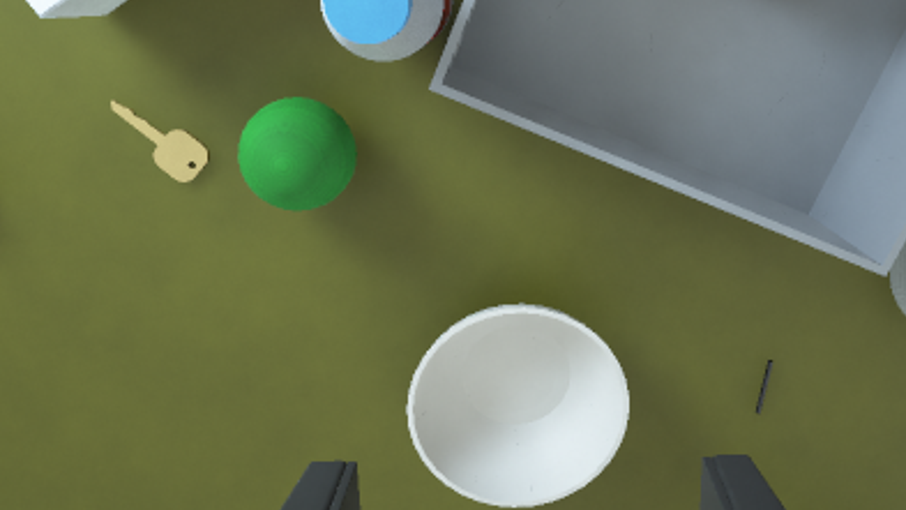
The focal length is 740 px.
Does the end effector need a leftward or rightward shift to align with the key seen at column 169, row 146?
left
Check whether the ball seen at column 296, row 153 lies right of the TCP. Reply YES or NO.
NO.
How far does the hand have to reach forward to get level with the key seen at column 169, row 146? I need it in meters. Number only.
0.258
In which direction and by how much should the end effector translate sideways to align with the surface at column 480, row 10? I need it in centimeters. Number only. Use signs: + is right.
-2.3
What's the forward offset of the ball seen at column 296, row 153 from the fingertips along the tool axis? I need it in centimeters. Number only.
20.9
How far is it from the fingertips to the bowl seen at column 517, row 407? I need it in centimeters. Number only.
30.0
